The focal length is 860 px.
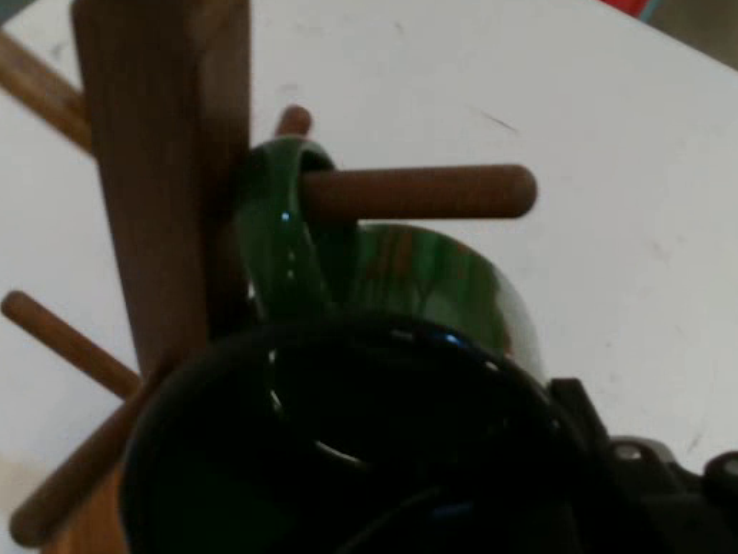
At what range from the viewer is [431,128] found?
0.566 metres

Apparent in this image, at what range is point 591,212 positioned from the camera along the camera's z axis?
1.805ft

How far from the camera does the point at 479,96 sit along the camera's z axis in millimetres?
590

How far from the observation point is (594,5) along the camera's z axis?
66.3 centimetres

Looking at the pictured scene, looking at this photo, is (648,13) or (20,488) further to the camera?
(648,13)

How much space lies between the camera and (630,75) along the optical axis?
626 millimetres

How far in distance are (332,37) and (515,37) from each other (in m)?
0.135

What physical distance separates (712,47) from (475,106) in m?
1.181

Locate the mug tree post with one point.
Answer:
[162,151]

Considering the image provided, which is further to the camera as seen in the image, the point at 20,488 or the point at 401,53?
the point at 401,53

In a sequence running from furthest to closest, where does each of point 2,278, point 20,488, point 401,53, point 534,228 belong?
point 401,53
point 534,228
point 2,278
point 20,488

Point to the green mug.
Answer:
[425,281]

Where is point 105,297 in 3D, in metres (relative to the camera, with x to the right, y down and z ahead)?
(-0.139, 0.011, 0.463)

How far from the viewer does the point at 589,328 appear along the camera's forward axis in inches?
19.75

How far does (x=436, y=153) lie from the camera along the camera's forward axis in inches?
21.85

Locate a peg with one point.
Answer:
(418, 193)

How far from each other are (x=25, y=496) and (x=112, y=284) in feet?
0.388

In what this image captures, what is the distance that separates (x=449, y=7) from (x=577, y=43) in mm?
97

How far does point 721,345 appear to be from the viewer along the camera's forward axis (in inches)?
20.11

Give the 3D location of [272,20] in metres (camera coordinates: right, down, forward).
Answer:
(-0.066, -0.175, 0.596)
